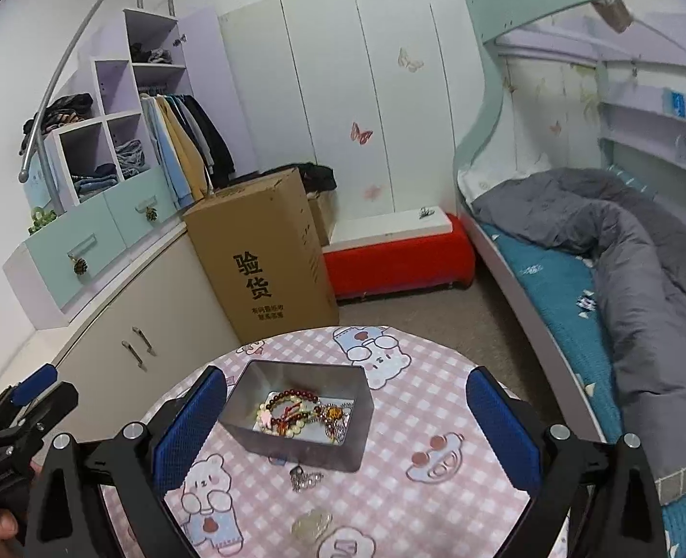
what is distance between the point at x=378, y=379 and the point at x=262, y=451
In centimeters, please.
16.6 cm

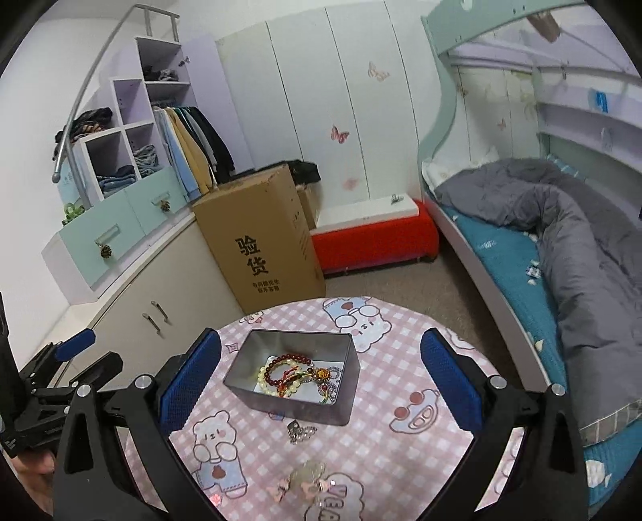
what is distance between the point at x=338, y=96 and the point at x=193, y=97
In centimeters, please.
98.7 cm

